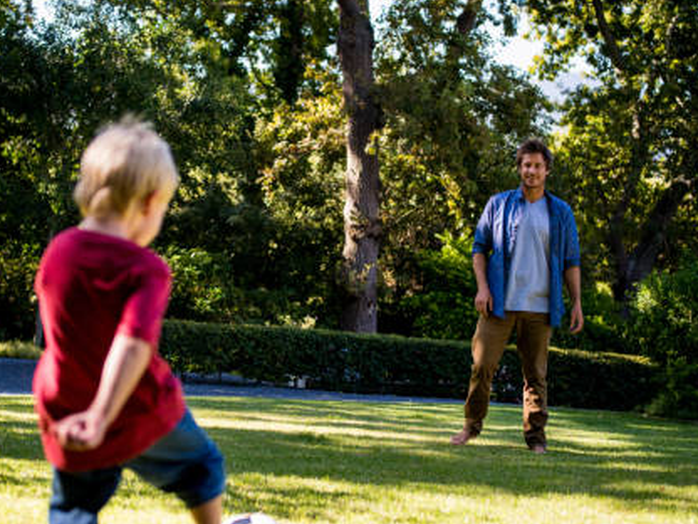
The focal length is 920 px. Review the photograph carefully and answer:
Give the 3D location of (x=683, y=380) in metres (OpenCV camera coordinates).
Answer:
(5.28, 1.88, 14.83)

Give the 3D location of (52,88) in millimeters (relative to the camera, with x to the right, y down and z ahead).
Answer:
(-6231, -3658, 19144)

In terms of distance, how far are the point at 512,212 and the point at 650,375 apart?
10607 mm

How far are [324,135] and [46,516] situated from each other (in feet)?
61.7

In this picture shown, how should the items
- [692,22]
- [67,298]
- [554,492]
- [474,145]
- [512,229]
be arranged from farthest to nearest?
1. [692,22]
2. [474,145]
3. [512,229]
4. [554,492]
5. [67,298]

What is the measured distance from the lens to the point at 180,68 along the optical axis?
22491mm

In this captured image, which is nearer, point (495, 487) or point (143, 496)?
point (143, 496)

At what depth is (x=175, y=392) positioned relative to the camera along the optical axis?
2.61 meters

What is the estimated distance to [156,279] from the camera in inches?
94.8

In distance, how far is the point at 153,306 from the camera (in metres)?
2.38

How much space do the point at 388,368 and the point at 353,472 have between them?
11423 millimetres

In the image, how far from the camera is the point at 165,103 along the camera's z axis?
2135 centimetres

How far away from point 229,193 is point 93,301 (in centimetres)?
2251

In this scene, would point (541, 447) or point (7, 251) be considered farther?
point (7, 251)

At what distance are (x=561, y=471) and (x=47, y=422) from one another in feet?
15.0

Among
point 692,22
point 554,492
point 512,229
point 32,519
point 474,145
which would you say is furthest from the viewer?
point 692,22

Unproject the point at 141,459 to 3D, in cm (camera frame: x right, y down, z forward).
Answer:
(-60, 57, 262)

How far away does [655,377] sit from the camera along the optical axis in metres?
15.7

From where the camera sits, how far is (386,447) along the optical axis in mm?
7167

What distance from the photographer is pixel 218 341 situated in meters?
16.1

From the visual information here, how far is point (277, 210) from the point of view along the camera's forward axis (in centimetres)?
2415

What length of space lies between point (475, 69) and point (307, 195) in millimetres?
6090

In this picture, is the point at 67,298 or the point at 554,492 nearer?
the point at 67,298
